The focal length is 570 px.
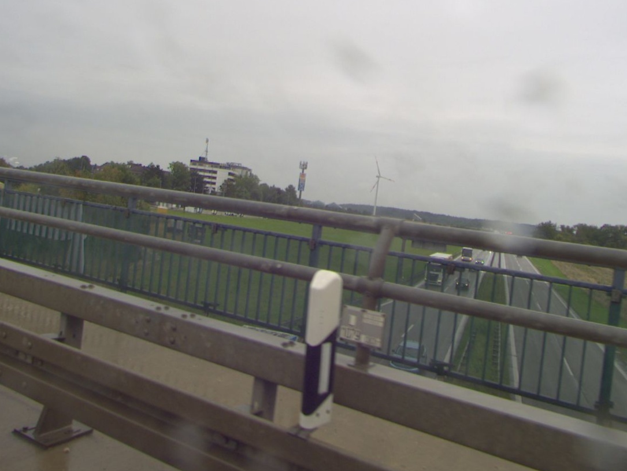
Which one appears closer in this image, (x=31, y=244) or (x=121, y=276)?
(x=121, y=276)

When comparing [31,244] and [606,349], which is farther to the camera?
[31,244]

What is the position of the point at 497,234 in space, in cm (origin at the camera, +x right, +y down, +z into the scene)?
(69, 0, 216)

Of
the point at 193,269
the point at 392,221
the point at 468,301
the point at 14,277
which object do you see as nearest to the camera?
the point at 392,221

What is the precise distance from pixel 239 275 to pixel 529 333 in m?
2.71

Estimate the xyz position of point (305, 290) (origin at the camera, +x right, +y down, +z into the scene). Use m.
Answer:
(-0.08, 0.49, 5.34)

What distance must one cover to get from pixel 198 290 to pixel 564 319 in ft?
11.4

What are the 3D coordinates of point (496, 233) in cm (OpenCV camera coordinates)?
(70, -1, 220)

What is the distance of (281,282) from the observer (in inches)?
214

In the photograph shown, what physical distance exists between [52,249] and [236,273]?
2862 millimetres

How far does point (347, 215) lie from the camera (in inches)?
96.8

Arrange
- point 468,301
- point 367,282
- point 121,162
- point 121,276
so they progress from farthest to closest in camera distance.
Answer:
point 121,162 > point 121,276 > point 367,282 > point 468,301

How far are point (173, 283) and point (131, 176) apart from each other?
63579mm

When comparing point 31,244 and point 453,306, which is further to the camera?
point 31,244

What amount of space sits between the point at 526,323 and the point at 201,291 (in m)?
3.19

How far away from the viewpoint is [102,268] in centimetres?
666

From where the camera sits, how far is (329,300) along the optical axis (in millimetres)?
5155

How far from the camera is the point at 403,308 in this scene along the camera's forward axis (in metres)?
4.83

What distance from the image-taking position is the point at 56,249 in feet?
23.1

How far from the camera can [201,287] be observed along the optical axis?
19.4 ft

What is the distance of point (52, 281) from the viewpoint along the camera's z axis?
7074 millimetres

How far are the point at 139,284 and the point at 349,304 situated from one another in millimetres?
2627

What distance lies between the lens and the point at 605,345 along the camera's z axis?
162 inches
